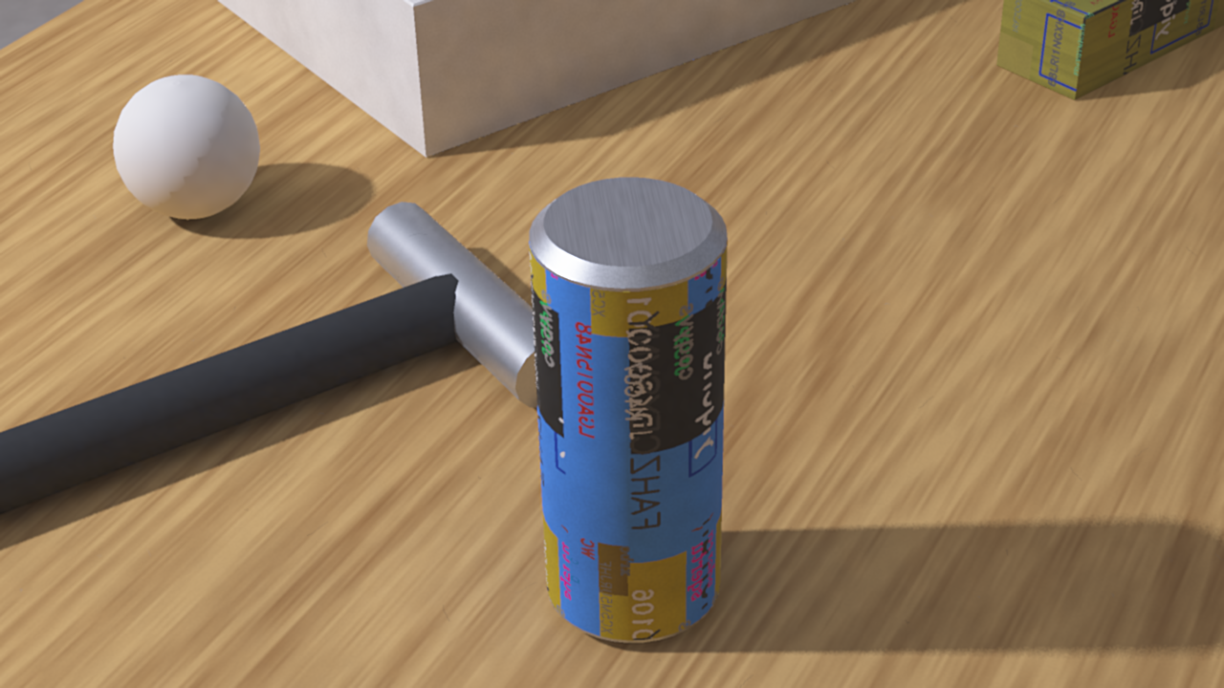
the hammer at column 289, row 364 depth estimate = 25.6 in.
the can at column 630, row 404 distance from lens = 20.1 in.
depth at the ball at column 186, row 146 = 28.7 in.
3D dist the ball at column 186, row 146 to the surface at column 584, row 438 = 11.0 in.
